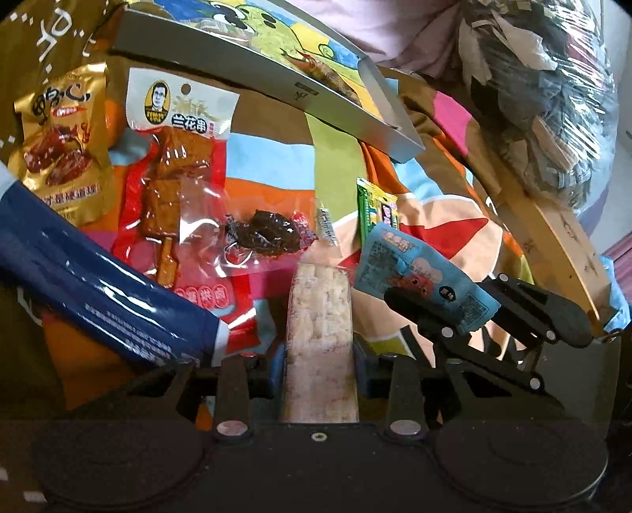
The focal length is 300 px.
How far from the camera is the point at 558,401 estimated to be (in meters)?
0.114

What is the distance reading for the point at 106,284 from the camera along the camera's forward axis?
96 millimetres

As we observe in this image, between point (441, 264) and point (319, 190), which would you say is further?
point (319, 190)

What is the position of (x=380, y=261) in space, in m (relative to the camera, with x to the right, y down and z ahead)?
(0.037, -0.007, 0.178)

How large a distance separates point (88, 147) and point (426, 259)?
19.1 cm

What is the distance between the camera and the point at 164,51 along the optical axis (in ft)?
0.474

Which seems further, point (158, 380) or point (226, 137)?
point (226, 137)

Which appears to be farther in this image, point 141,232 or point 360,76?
point 360,76

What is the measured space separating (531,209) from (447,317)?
19.76 inches

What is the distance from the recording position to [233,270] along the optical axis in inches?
6.40

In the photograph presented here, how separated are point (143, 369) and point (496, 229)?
1.378 feet

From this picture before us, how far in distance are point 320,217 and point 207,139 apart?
0.112 metres

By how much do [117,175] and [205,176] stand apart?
1.99 inches

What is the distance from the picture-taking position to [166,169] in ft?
0.436

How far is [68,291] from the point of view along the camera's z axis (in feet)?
0.272

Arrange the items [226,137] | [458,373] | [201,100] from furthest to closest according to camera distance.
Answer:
1. [226,137]
2. [201,100]
3. [458,373]

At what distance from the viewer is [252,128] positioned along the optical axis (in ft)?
0.656

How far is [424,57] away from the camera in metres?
0.477

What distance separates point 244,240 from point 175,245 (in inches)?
1.60

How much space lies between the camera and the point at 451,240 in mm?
336

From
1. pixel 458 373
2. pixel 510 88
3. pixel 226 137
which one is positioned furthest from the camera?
pixel 510 88

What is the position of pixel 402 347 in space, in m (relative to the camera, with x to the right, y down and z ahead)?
(0.068, 0.061, 0.230)

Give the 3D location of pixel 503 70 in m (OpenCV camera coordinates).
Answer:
(0.330, -0.363, 0.357)
